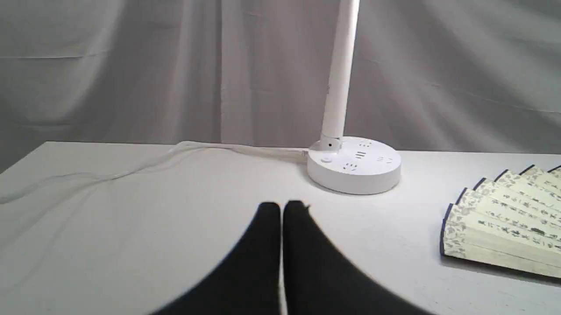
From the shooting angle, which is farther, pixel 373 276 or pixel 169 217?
pixel 169 217

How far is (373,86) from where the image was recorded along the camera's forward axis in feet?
4.55

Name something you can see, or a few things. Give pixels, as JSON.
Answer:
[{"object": "pale cord", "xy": [132, 168]}]

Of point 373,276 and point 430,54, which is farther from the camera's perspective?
point 430,54

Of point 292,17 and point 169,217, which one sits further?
point 292,17

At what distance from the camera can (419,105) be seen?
55.43 inches

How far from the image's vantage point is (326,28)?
129.1cm

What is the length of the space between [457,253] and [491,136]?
1.16m

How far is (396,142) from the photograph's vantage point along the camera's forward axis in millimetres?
1439

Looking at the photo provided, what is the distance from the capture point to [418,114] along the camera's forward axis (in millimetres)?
1415

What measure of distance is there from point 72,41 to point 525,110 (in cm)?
161.7

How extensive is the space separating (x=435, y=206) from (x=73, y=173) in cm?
53.1

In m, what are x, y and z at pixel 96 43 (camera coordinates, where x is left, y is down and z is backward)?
(0.627, -0.318, -1.388)

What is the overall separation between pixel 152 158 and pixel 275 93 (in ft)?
2.52

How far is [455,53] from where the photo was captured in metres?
1.37

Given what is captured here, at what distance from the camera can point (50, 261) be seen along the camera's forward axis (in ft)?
1.39

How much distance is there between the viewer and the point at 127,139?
4.885 feet

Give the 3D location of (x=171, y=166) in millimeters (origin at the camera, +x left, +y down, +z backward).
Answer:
(167, 51, -634)
